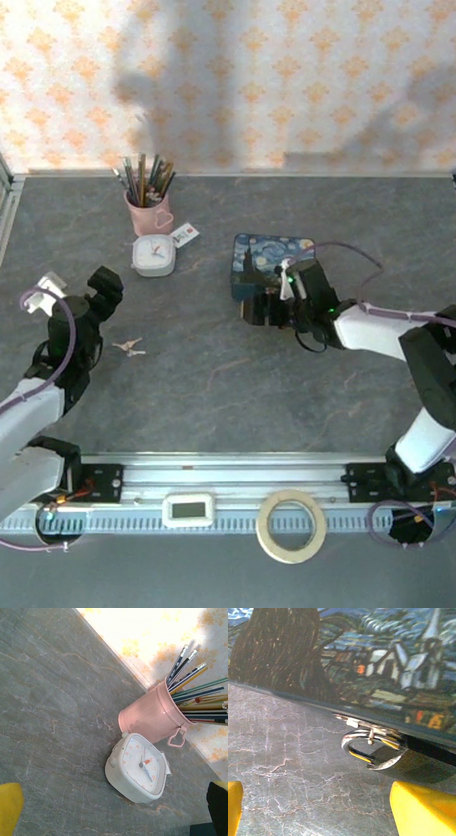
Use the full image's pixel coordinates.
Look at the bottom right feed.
> how far is the padlock at (412,760) off the gripper centerline, left or right?
right 0.043 m
> Do you know how far the fingertips are from the blue starry-night box at (352,660)?
0.066 m
> Vertically, in the gripper's view, how far is the padlock at (412,760) from the jaws' center line?
up 0.020 m
> Could you estimate how far the padlock at (412,760) is from the camera?
0.084 m
